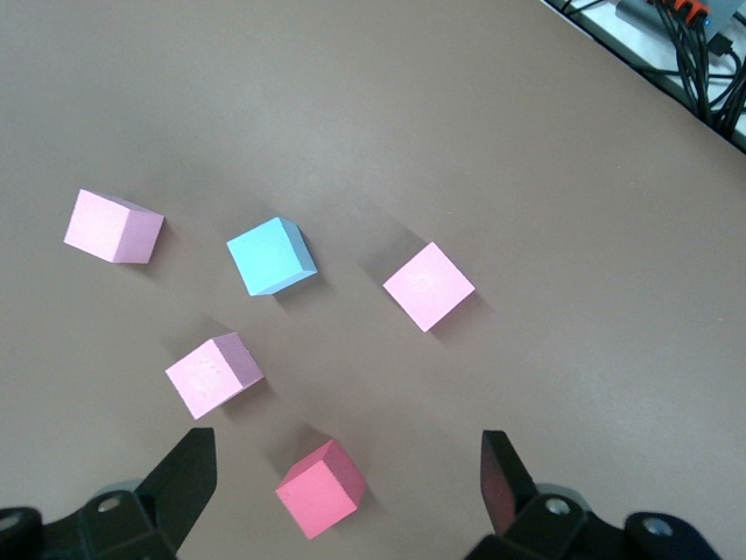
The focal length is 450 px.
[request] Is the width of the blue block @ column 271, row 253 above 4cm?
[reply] yes
